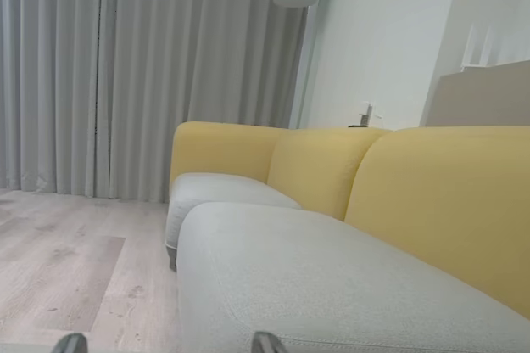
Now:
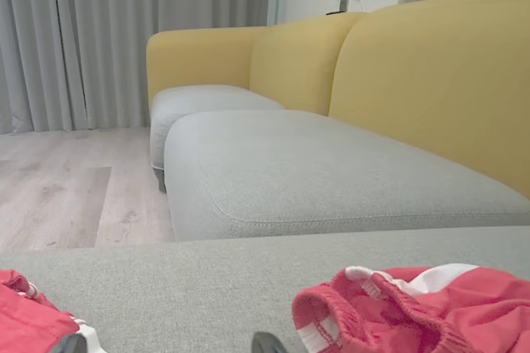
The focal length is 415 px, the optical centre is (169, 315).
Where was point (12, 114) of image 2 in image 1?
[38, 174]
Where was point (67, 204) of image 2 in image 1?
[75, 270]
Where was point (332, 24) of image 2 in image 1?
[354, 136]
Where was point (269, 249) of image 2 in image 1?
out of view
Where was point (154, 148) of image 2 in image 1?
[170, 228]
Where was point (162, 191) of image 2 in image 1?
[172, 269]
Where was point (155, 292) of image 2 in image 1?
out of view
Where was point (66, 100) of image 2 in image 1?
[91, 169]
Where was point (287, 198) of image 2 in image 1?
[309, 313]
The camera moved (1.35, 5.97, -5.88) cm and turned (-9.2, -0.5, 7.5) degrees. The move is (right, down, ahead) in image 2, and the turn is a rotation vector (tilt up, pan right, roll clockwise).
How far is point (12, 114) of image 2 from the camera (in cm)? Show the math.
Same point in image 1: (38, 174)
Lens distortion: small
Corrected for the turn = (38, 174) rotated by (9.2, 0.5, -7.5) degrees = (10, 115)
Parallax in x = 10 - 12 = -2 px, too small to triangulate
Depth by eye ≈ 331.4 cm
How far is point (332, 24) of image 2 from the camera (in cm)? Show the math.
Same point in image 1: (354, 136)
Lens distortion: too large to triangulate
Depth by eye ≈ 149.0 cm
